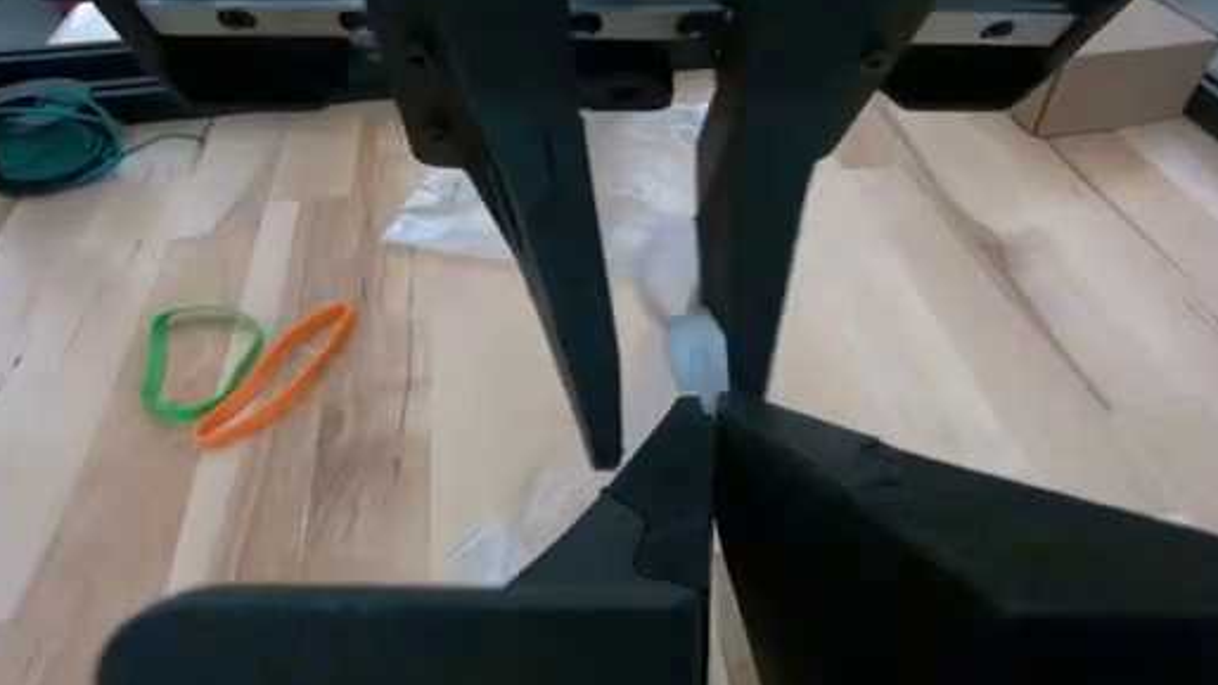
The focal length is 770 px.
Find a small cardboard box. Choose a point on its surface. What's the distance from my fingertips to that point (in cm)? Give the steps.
Where the fingertips would meet: pixel (710, 421), depth ~ 10.9 cm
Small cardboard box: pixel (1124, 84), depth ~ 43.4 cm
Ahead = object depth - fingertip depth = 43.4 - 10.9 = 32.5 cm
Right of the fingertips ~ 26.8 cm
Down from the fingertips ~ -13.6 cm
Distance = sqrt(ahead**2 + right**2 + down**2) = sqrt(32.5**2 + 26.8**2 + (-13.6)**2) = 44.3 cm
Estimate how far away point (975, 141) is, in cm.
44.7
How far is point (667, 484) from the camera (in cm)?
7.6
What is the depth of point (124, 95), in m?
0.451
